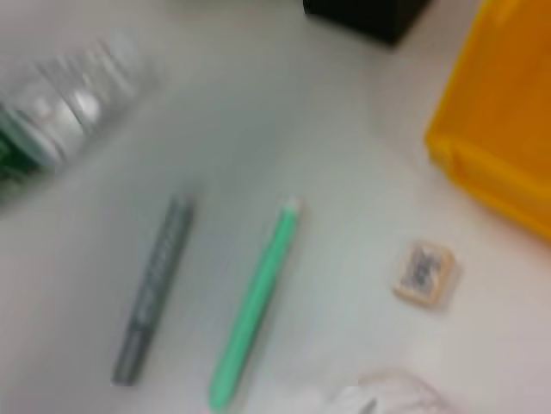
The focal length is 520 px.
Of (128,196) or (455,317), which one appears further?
(128,196)

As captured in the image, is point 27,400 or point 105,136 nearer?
point 27,400

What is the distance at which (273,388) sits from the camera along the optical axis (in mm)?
282

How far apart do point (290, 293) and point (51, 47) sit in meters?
0.281

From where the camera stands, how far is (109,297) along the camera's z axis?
32.0cm

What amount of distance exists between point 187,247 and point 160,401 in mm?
89

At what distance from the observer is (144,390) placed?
0.970ft

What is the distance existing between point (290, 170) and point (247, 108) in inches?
2.30

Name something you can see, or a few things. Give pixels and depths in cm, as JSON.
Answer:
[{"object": "knife", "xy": [256, 302], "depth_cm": 29.1}]

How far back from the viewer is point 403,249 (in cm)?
29.5

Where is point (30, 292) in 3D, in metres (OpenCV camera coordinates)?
(-0.158, 0.053, 0.333)

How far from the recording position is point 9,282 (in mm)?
339

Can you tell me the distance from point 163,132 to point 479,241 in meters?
0.216

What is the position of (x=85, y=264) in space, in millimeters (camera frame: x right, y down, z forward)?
(-124, 35, 332)

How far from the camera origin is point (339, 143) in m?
0.329

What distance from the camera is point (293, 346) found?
0.942 ft

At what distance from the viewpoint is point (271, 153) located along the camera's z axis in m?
0.336

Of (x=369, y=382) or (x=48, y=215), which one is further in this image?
(x=48, y=215)
